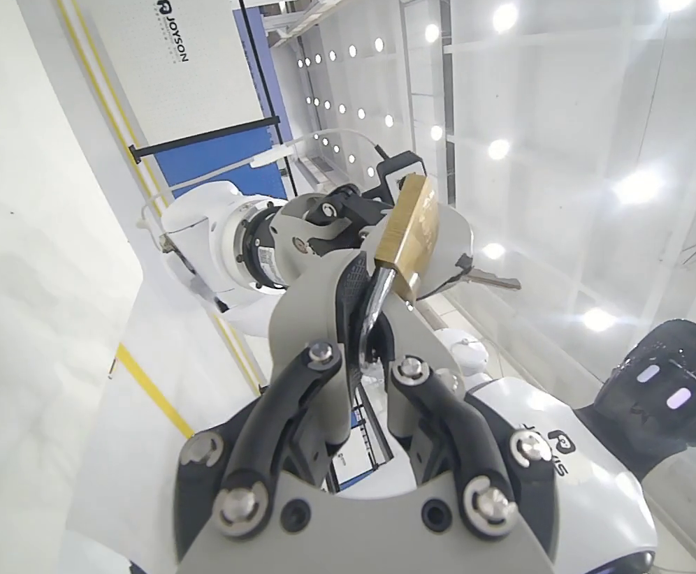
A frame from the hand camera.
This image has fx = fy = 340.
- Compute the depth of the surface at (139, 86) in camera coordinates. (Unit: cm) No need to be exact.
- Around 260 centimeters.
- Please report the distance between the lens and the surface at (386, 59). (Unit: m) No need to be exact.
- The surface at (386, 59) sits about 9.98 meters away.
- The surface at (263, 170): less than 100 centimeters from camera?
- no
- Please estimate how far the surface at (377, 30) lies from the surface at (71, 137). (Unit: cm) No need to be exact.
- About 1208 centimeters, straight-line.
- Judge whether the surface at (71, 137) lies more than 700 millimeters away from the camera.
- no
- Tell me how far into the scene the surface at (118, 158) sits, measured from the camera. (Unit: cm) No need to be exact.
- That's 254 centimeters.
